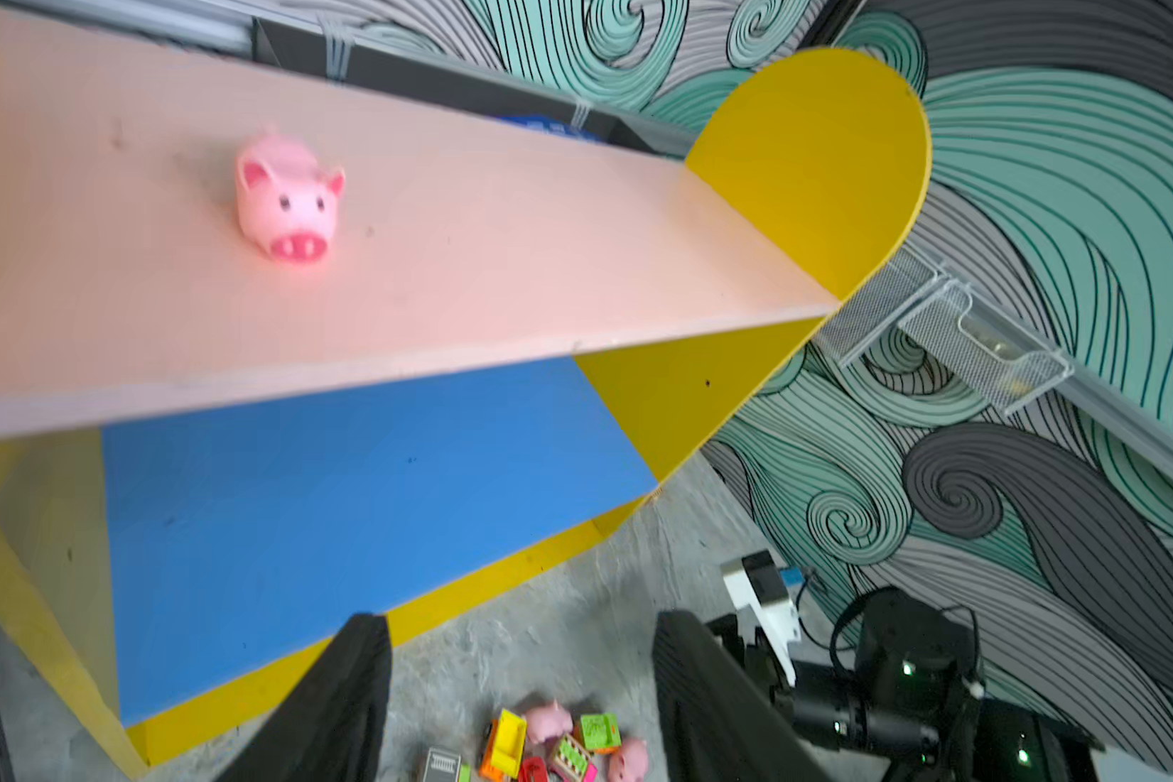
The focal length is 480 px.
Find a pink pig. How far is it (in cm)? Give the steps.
Position in the image: (285, 191)
Edges: (273, 258), (297, 141)
Size in the image = √((297 − 273)² + (258 − 141)²) = 119 px
True size ≈ 4.1 cm
Depth = focal length × true size ÷ size in the image = 480 × 4.1 ÷ 119 = 16.5 cm
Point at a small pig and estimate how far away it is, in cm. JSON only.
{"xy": [546, 721], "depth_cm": 45.5}
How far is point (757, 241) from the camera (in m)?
0.41
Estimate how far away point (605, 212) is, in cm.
31.3
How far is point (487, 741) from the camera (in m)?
0.45
